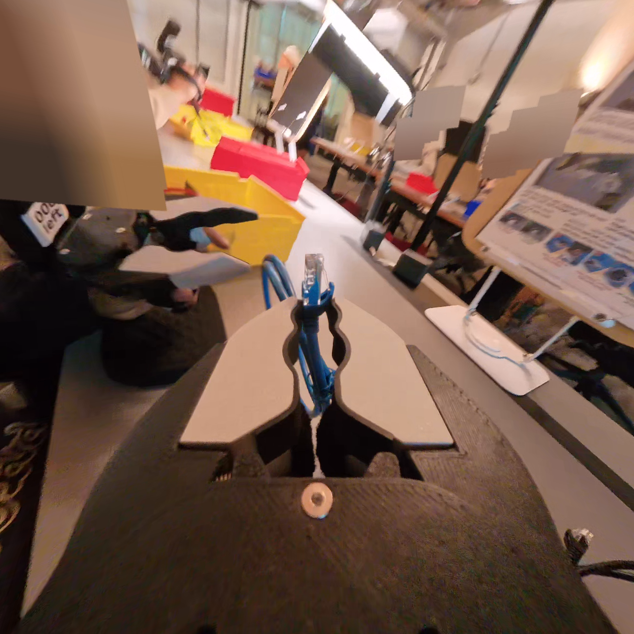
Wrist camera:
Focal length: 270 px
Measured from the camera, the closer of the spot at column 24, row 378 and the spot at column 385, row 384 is the spot at column 385, row 384.
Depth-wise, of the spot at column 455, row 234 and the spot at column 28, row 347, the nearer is the spot at column 28, row 347.
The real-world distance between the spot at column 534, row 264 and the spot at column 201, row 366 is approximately 0.540 metres.
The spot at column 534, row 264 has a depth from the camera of 0.438 metres.
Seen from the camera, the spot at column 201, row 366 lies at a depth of 0.085 metres.
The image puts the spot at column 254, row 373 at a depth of 0.082 metres.
